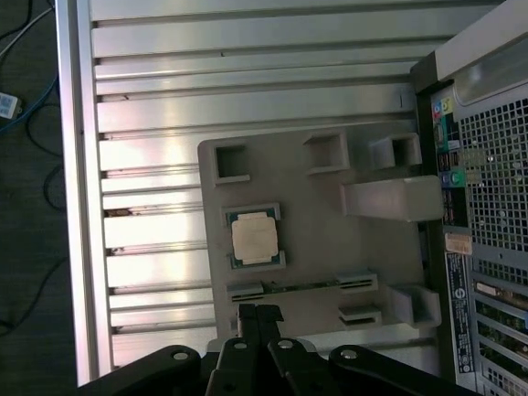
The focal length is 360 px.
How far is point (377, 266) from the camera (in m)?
0.367
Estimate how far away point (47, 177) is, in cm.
116.6
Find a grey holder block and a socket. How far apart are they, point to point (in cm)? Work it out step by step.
Grey holder block: at (411, 199), depth ≈ 23.1 cm
Socket: at (7, 108), depth ≈ 115.4 cm
Gap across the image ≈ 87.8 cm
Depth gap = 115.4 - 23.1 = 92.3 cm
Total distance = √(gap across the image² + depth gap²) = √(87.8² + 92.3²) = 127.4 cm
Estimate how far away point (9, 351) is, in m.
1.150
